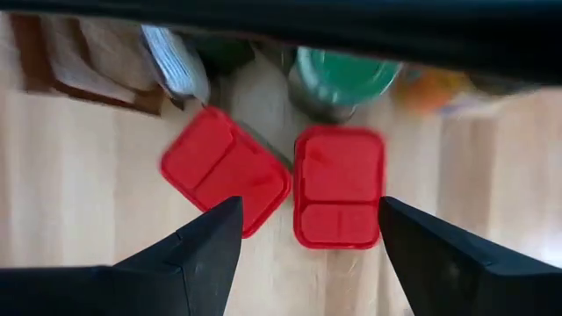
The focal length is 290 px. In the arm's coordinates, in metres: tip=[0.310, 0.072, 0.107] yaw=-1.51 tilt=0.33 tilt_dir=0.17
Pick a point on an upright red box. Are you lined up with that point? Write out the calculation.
Upright red box: pixel (339, 186)
Going straight down, the gripper lands at: (308, 191)
Offset right in the picture ~ 0.017 m
Offset up in the picture ~ 0.002 m
Picture right, in the arm's axes = (cos(yaw), sin(yaw)) = (cos(-1.51), sin(-1.51)) = (0.061, -0.998)
Picture up, in the arm's axes = (-sin(yaw), cos(yaw)) = (0.998, 0.061)
Move = offset right * picture right + offset up * picture up = 0.017 * (0.061, -0.998) + 0.002 * (0.998, 0.061) = (0.003, -0.017) m
New position = tip + move = (0.310, 0.072) + (0.003, -0.017) = (0.313, 0.055) m
Length of the move = sqrt(0.003**2 + (-0.017)**2) = 0.017 m
Lined up (within 0.02 m)? 0.017 < 0.02, so yes
